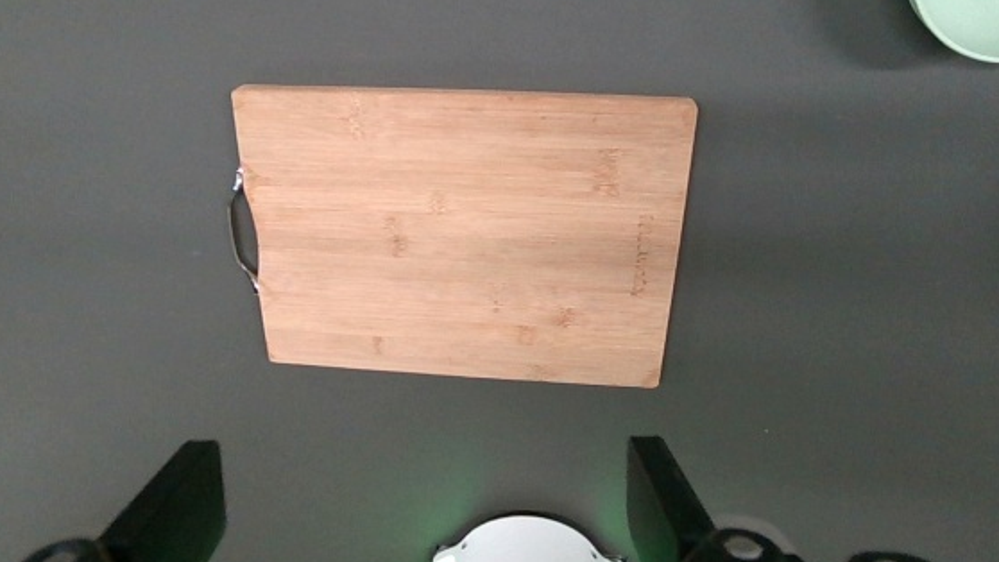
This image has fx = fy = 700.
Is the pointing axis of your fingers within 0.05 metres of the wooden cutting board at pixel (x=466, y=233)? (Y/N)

Y

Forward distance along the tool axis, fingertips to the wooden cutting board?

0.367 metres.

